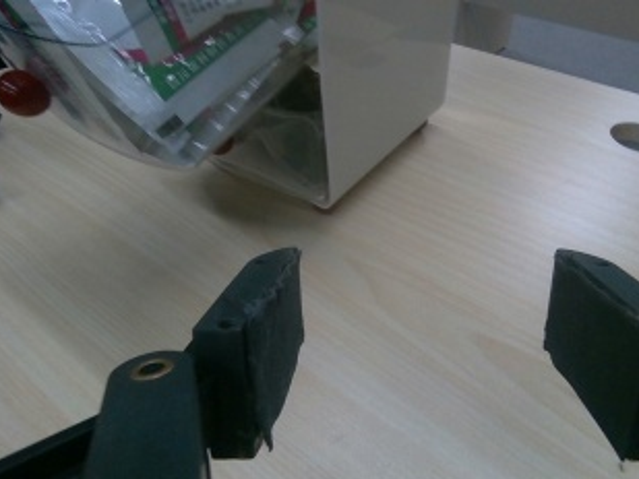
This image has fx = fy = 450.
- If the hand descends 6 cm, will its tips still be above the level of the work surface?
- yes
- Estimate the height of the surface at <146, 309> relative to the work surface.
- Measured up from the work surface, the surface at <146, 309> is at 0.0 cm.
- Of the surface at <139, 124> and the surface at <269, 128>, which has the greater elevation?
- The one that's higher is the surface at <139, 124>.
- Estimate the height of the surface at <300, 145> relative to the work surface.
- The surface at <300, 145> is 6.0 cm above the work surface.
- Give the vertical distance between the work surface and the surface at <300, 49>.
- The surface at <300, 49> is 11.3 cm above the work surface.
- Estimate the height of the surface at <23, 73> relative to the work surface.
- The surface at <23, 73> is 11.9 cm above the work surface.
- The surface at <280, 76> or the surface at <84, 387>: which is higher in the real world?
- The one that's higher is the surface at <280, 76>.
